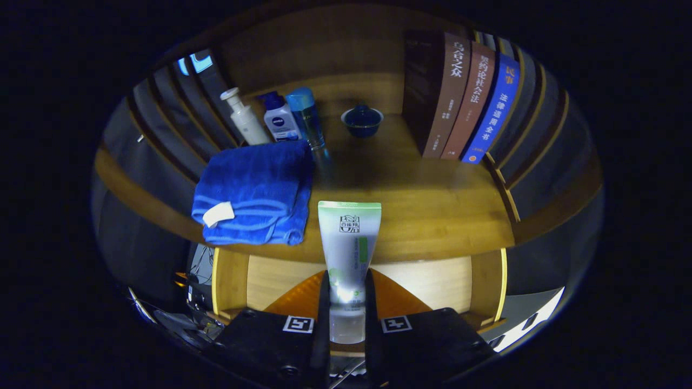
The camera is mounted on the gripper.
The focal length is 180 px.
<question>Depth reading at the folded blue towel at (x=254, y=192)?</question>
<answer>20.3 cm</answer>
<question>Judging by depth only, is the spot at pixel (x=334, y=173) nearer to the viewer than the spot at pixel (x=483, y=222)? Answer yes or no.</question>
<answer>No</answer>
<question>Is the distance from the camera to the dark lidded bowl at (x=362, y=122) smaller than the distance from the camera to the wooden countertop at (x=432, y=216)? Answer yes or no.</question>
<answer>No</answer>
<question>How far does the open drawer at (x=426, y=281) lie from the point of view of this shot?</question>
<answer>28.3 cm</answer>
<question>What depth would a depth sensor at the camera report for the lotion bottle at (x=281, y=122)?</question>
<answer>27.3 cm</answer>
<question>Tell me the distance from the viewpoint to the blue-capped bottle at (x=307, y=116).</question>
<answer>23.8 cm</answer>
